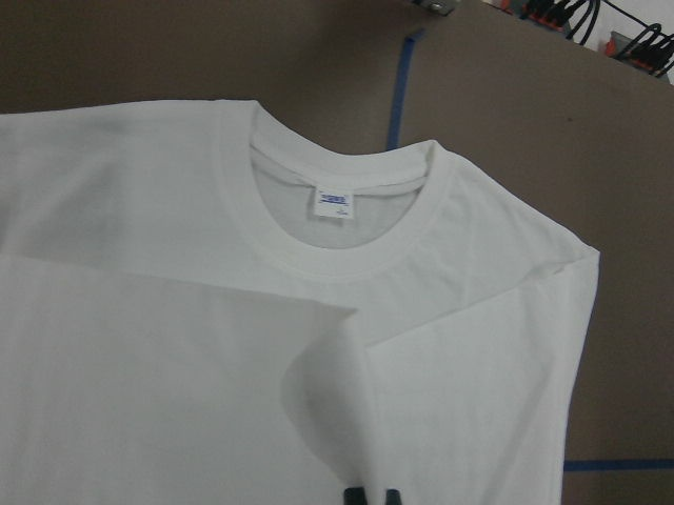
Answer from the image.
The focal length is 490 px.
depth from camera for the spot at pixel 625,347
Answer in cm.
Estimated at 48.8 cm.
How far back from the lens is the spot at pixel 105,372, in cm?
I'd say 30.5 cm.
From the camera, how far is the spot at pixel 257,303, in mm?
Roughly 345 mm.
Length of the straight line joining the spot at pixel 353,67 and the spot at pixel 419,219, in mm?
It comes to 132 mm.
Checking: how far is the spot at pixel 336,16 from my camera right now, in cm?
Around 38.3 cm.
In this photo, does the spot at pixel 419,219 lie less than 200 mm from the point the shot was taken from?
nope
